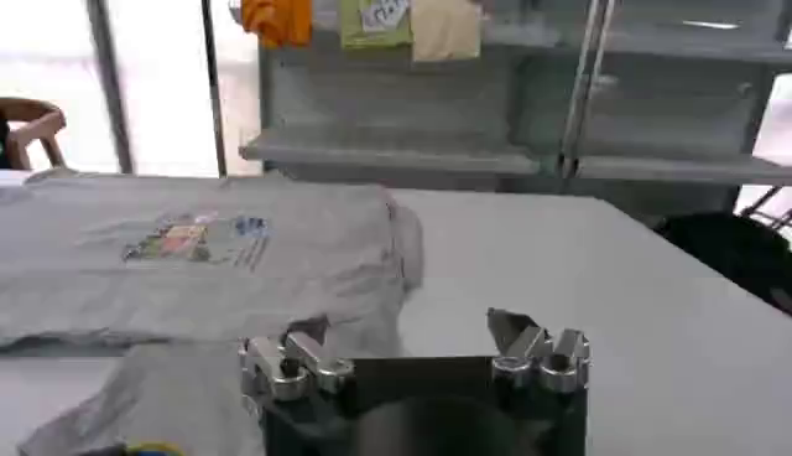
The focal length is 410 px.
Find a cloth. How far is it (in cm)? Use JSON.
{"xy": [447, 19], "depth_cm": 109.3}
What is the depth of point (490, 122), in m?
1.56
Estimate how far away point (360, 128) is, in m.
1.53
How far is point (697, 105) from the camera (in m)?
1.57
